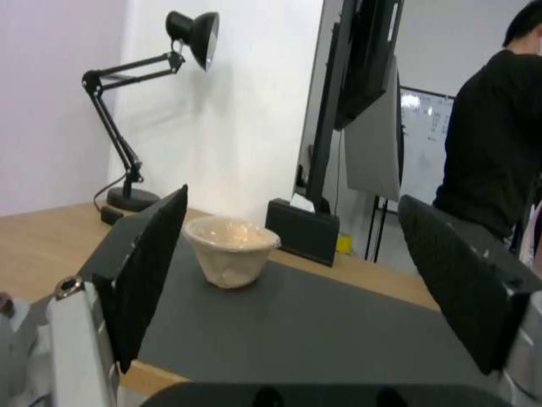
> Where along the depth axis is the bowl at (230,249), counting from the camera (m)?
around 0.426 m
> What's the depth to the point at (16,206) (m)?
around 0.757 m
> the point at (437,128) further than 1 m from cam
yes
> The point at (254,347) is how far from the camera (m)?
around 0.360 m
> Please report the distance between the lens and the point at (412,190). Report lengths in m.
around 2.670 m
